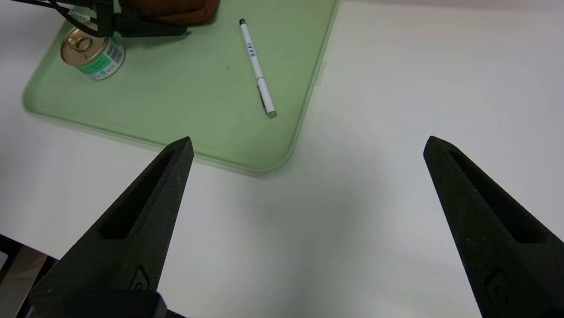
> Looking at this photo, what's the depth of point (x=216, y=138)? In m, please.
0.325 meters
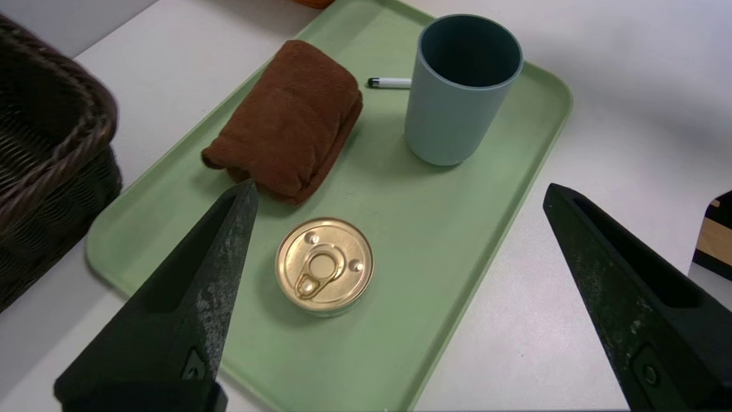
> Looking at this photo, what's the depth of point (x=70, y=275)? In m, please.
0.285 meters
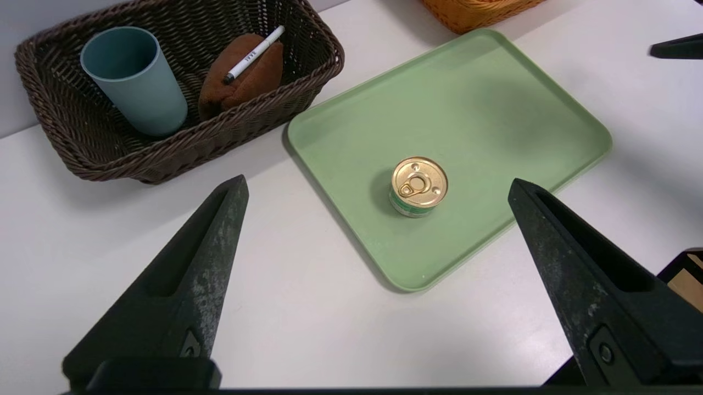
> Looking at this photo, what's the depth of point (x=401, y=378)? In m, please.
0.350 meters
